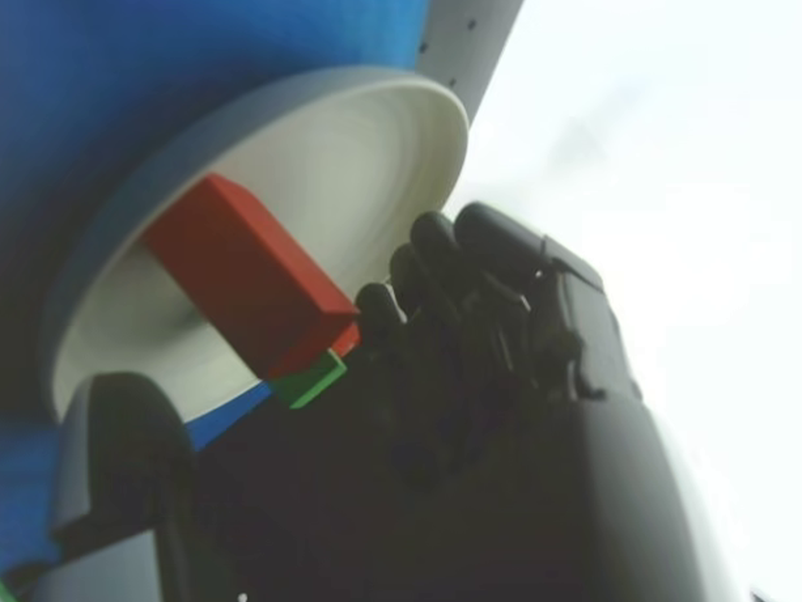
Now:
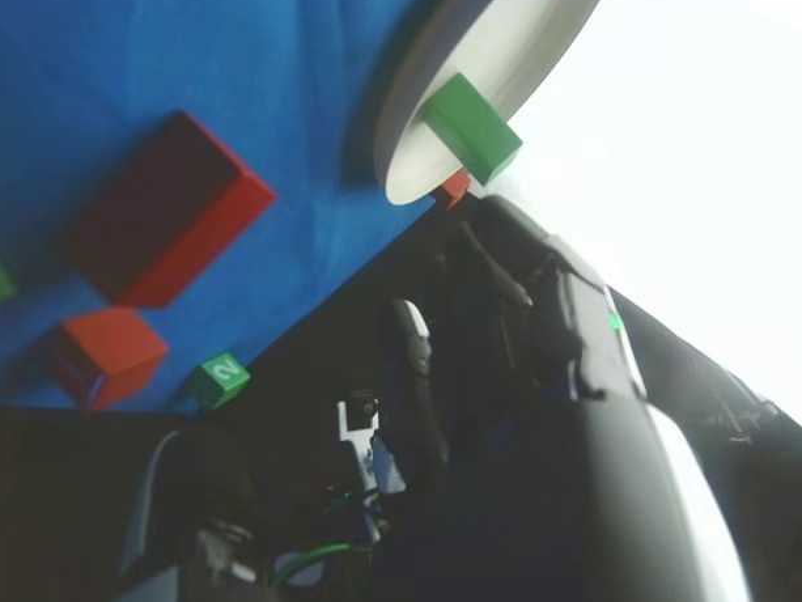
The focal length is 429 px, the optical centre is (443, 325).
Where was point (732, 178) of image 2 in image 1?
[665, 356]
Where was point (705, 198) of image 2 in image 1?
[638, 371]
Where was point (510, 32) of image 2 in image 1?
[350, 209]
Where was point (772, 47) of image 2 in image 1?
[696, 226]
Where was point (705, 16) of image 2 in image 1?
[610, 183]
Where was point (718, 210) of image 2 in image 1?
[655, 385]
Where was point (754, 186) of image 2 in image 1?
[693, 369]
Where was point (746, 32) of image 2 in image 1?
[661, 205]
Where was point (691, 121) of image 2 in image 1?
[609, 291]
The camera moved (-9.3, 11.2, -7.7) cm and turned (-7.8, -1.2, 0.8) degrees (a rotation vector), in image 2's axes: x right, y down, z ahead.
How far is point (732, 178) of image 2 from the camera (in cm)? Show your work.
Match in image 1: (665, 356)
Lens distortion: small
Corrected for the turn = (665, 356) rotated by (7.8, 1.2, -0.8) degrees = (677, 294)
Parallax in y = 294 - 178 = 116 px
Pixels from centre = 294 - 325 = -31 px
Depth = (focal length × move down - pixels from centre × move ahead) / parallax = (429 × 11.2 - (-31) × (-7.7)) / 116 = (4804.8 - 238.7) / 116 = 4566.1 / 116 = 39.4 cm
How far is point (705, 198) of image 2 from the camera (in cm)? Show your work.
Match in image 1: (638, 371)
Lens distortion: small
Corrected for the turn = (638, 371) rotated by (7.8, 1.2, -0.8) degrees = (648, 310)
Parallax in y = 310 - 198 = 112 px
Pixels from centre = 310 - 325 = -15 px
Depth = (focal length × move down - pixels from centre × move ahead) / parallax = (429 × 11.2 - (-15) × (-7.7)) / 112 = (4804.8 - 115.5) / 112 = 4689.3 / 112 = 41.9 cm
